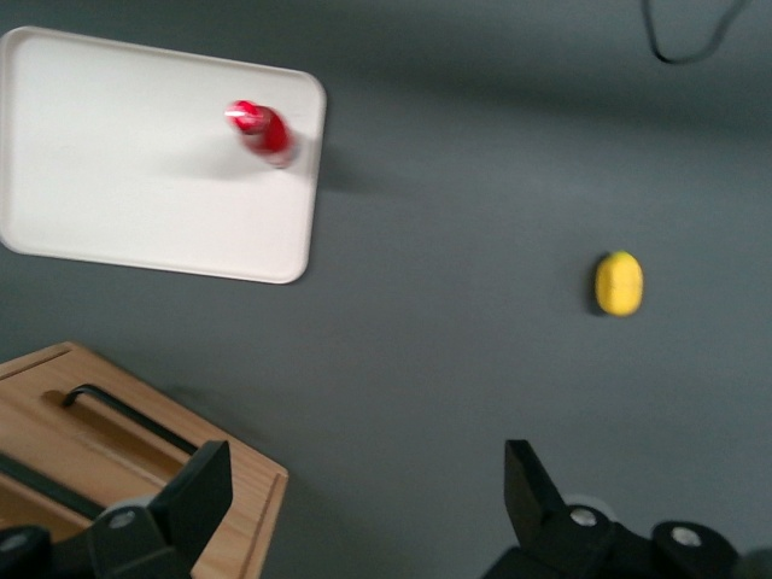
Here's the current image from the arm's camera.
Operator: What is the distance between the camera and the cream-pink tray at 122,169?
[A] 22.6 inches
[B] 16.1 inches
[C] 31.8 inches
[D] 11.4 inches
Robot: A
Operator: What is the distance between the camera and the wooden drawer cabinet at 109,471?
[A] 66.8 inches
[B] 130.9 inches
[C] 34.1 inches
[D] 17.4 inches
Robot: D
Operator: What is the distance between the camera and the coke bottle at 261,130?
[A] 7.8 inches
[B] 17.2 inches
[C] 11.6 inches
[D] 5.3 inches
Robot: B
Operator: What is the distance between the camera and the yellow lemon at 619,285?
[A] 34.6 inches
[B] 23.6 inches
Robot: B
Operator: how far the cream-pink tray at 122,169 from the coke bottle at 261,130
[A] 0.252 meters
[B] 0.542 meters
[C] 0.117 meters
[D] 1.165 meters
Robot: A
